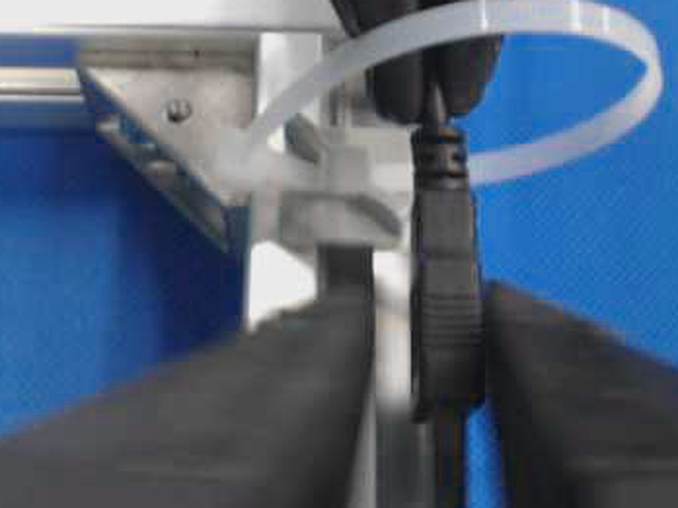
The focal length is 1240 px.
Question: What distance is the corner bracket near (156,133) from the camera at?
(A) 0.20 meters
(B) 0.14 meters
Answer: (A)

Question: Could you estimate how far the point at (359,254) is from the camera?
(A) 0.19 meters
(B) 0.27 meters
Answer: (A)

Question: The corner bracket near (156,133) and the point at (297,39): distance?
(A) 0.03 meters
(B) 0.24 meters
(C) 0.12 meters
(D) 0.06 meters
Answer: (A)

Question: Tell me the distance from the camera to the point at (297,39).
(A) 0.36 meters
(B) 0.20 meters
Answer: (B)

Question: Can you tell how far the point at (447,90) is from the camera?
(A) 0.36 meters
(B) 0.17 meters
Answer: (B)

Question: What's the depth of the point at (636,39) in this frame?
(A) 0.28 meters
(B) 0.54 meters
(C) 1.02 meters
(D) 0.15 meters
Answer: (D)

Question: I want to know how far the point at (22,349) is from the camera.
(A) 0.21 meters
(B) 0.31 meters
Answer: (A)

